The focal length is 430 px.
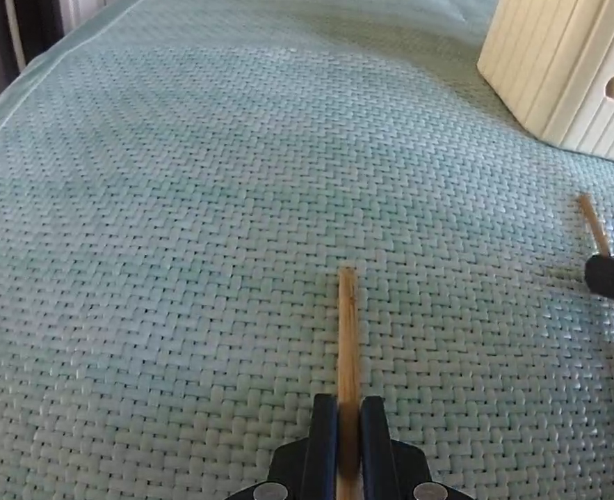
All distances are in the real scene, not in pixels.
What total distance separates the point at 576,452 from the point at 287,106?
221mm

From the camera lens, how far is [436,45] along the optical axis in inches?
13.04

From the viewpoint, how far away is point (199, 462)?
109 mm

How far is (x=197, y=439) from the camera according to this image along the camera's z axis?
0.373ft

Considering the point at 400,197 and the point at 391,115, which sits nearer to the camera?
the point at 400,197

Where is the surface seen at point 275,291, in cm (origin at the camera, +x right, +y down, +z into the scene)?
(-1.1, 1.4, 15.1)

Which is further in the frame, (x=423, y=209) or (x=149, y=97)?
(x=149, y=97)

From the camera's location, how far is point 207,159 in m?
0.199

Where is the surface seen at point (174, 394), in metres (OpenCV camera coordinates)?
(-0.041, 0.043, 0.122)

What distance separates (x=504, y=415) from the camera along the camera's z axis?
12.3cm

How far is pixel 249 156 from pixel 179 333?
0.098 m

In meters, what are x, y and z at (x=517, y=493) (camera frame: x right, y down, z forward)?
(0.064, 0.074, 0.105)

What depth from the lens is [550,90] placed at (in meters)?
0.225

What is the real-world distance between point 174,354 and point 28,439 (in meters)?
0.058

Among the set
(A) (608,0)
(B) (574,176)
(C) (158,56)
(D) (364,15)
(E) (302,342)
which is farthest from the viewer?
(D) (364,15)

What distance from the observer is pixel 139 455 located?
108 millimetres

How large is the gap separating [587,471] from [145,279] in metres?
0.172

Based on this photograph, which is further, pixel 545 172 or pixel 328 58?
pixel 328 58

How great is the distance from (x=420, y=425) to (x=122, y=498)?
9.2 cm

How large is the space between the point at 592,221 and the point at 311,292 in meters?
0.162

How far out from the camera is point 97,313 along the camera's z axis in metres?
0.139

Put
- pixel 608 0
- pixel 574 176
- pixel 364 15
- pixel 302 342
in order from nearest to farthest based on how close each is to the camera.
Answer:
pixel 302 342
pixel 608 0
pixel 574 176
pixel 364 15

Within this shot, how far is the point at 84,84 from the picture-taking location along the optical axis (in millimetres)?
249
